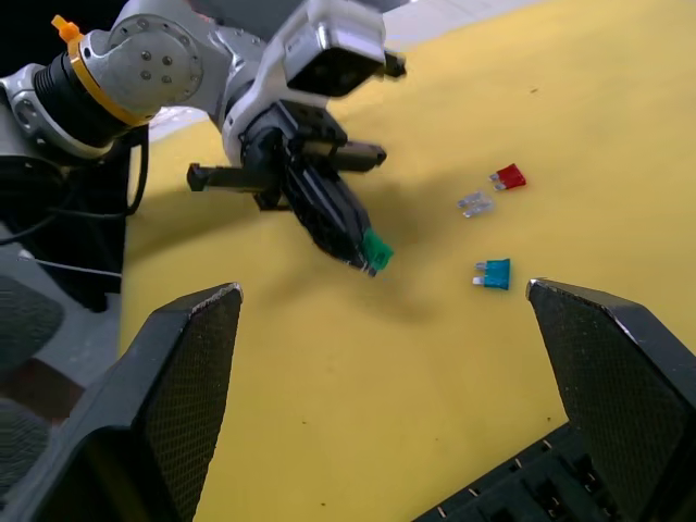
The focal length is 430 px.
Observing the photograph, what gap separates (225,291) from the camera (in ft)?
0.309

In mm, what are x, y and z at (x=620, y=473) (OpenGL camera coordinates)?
(46, -36, -72)

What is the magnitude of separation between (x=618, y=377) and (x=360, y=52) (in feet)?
0.613

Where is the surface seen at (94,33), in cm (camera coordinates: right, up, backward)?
(-15.1, 13.3, -25.0)

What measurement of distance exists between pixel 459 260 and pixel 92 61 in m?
0.247

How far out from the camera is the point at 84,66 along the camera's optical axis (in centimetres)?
25.1

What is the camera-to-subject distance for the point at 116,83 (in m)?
0.255

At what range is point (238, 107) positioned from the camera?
0.240m

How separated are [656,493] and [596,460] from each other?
0.016 meters

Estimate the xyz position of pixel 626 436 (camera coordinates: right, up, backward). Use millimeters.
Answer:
(45, -29, -69)

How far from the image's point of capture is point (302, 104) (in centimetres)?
24.3

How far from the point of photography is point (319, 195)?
0.221 metres

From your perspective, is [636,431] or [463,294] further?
[463,294]

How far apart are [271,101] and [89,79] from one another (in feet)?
0.381

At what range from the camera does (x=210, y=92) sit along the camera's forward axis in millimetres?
275

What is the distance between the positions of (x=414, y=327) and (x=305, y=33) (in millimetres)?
159

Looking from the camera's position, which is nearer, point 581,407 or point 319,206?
point 581,407

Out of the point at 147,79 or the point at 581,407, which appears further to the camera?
the point at 147,79

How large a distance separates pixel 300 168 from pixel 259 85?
5.1 cm

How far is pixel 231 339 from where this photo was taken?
0.320 ft

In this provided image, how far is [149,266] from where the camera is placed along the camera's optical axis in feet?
1.029
